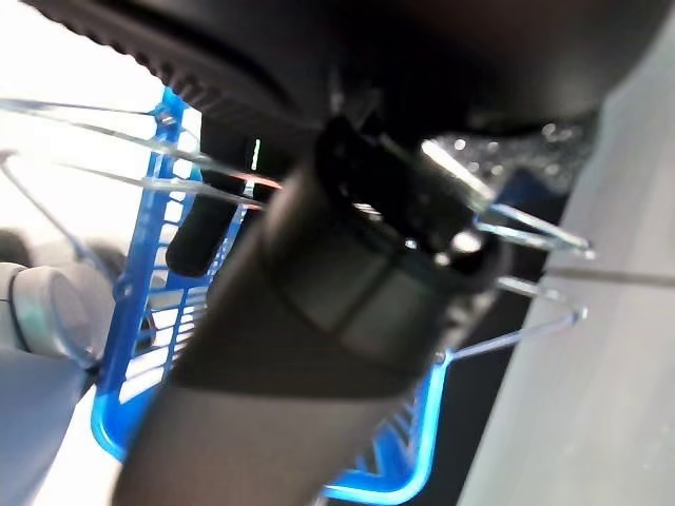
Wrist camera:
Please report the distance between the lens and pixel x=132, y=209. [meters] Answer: ~0.456 meters
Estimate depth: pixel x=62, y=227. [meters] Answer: ~0.425 meters
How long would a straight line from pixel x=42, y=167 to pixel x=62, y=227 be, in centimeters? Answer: ~8.1 centimeters
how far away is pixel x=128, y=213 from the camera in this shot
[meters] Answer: ~0.455 meters
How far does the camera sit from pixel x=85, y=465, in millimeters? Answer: ~450 millimeters
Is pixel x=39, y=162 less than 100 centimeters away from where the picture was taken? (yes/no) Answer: yes
